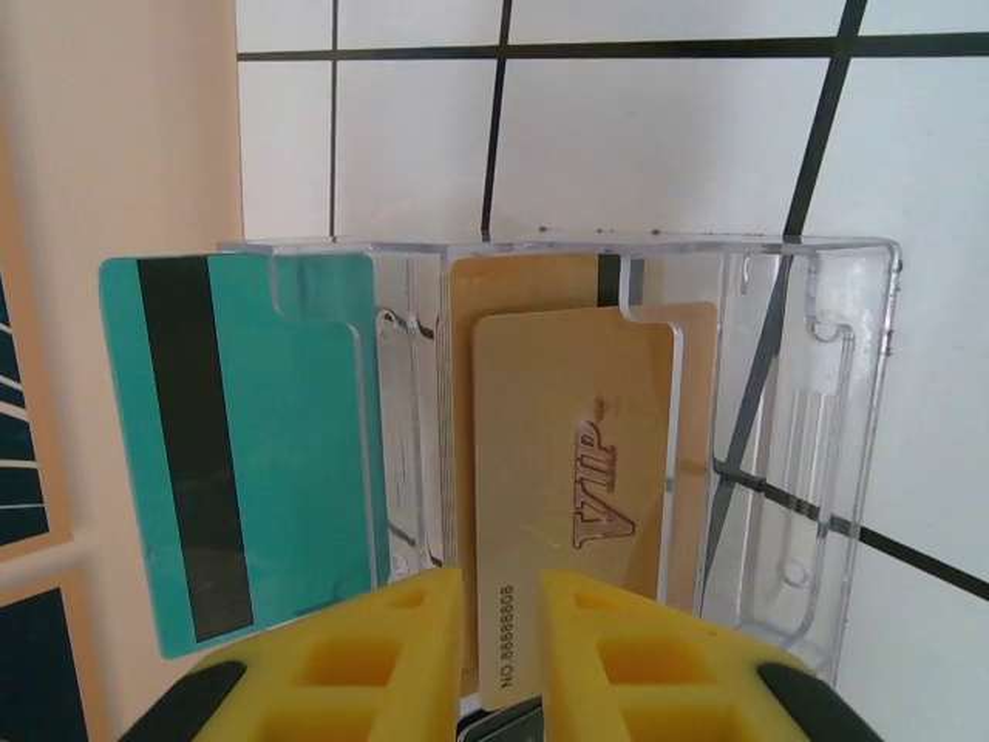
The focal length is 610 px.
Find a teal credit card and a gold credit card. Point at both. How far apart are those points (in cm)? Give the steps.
Teal credit card: pixel (244, 354), depth ~ 12.4 cm
Gold credit card: pixel (575, 382), depth ~ 11.9 cm
Gap across the image ~ 6.7 cm
Depth gap = 12.4 - 11.9 = 0.5 cm
Distance = sqrt(gap across the image**2 + depth gap**2) = sqrt(6.7**2 + 0.5**2) = 6.7 cm
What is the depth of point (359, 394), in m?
0.136
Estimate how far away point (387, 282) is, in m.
0.132
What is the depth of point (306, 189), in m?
0.289
